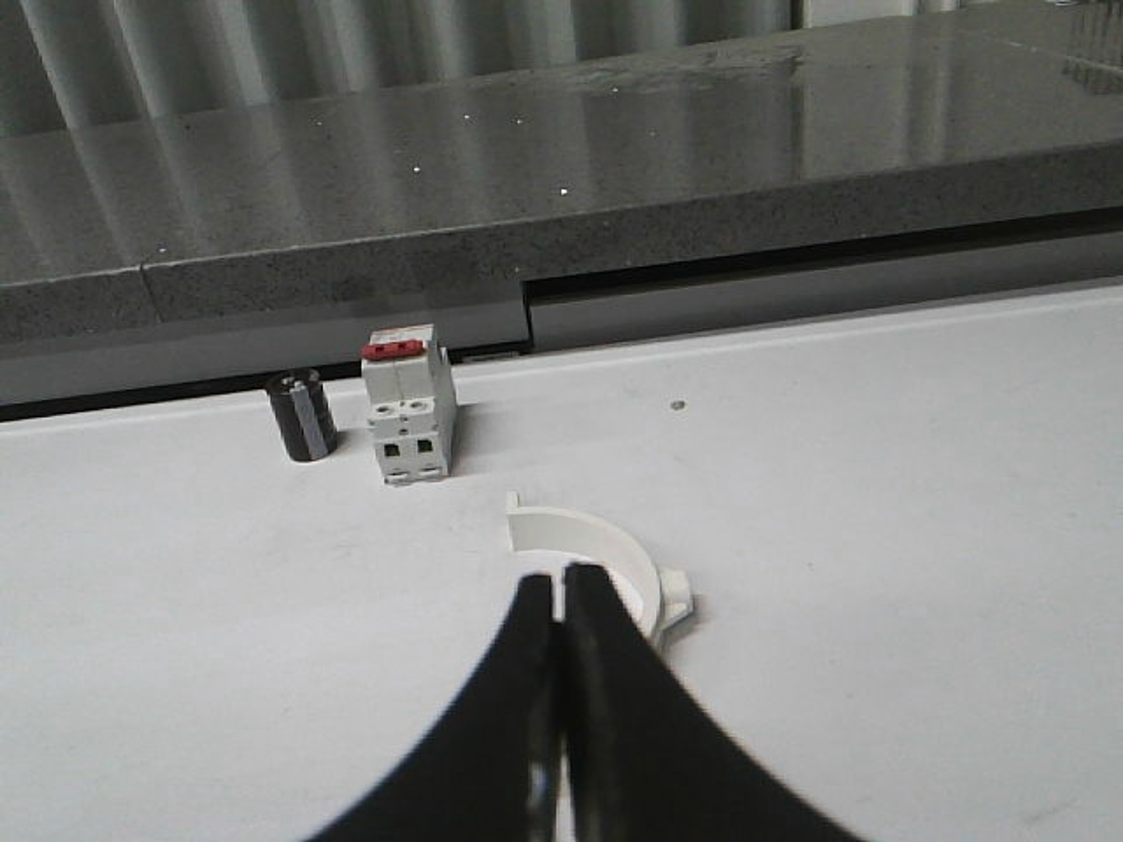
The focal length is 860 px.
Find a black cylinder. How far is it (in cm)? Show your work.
Pixel: (299, 399)
Edge pixels: (289, 373), (317, 458)
Apparent size = √((317 - 289)² + (458 - 373)²) = 89 px
Real size ≈ 5.0 cm
Depth = focal length × real size / apparent size = 860 × 5.0 / 89 = 48.3 cm
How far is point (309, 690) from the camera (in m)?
0.344
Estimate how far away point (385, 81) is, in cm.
107.6
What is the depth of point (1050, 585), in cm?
34.1
